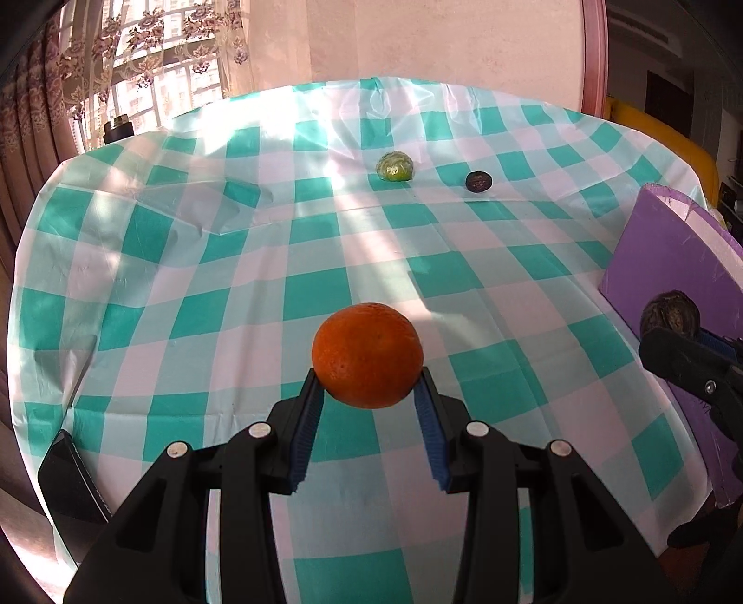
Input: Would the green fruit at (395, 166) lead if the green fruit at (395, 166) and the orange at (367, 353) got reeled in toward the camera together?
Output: no
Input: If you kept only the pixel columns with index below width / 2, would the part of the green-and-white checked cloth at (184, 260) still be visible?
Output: yes
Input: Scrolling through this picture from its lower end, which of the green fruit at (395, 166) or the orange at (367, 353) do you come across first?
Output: the orange
